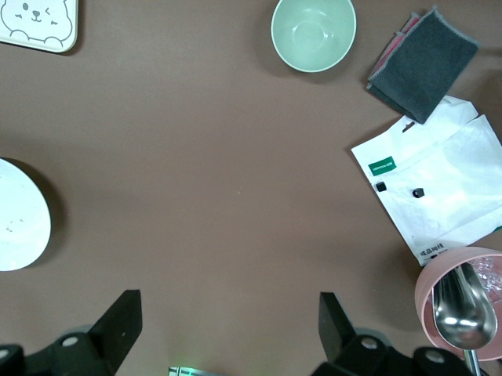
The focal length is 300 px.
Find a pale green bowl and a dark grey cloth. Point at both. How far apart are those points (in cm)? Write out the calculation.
Pale green bowl: at (312, 30), depth ≈ 46.9 cm
Dark grey cloth: at (424, 66), depth ≈ 47.1 cm
Gap across the image ≈ 18.4 cm
Depth gap = 47.1 − 46.9 = 0.2 cm
Distance = √(gap across the image² + depth gap²) = √(18.4² + 0.2²) = 18.4 cm
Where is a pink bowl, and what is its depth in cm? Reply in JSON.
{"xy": [449, 260], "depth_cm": 48.6}
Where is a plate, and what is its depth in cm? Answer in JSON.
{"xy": [25, 217], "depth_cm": 57.2}
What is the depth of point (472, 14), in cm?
46.1
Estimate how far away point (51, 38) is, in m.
0.49
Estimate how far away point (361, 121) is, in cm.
50.8
